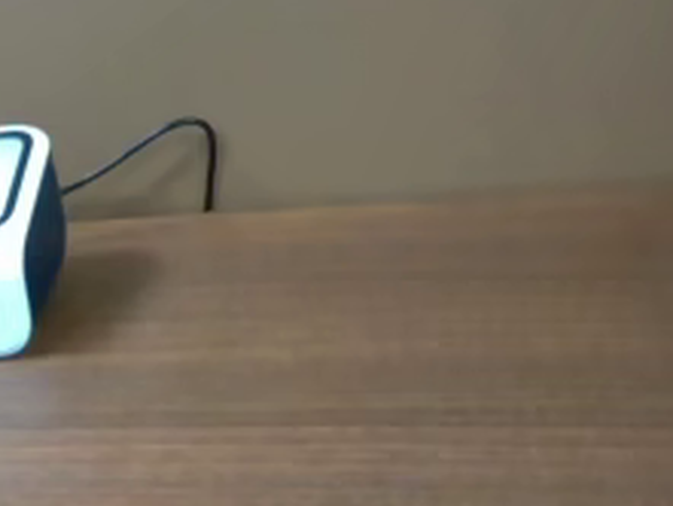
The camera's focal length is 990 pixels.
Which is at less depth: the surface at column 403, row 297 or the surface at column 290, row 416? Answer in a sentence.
That would be the surface at column 290, row 416.
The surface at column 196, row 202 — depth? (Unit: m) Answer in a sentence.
It's about 0.642 m away.
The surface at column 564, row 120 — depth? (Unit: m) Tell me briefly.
Close to 0.604 m.
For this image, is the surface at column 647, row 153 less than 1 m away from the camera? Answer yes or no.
yes
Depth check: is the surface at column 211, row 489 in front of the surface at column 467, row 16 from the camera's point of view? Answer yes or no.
yes
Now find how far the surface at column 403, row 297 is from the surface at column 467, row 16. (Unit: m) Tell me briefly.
Straight line: 0.175 m.
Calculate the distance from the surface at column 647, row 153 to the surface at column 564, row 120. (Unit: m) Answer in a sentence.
I get 0.054 m.
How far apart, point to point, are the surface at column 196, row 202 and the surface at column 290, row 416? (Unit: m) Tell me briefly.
Just about 0.244 m.
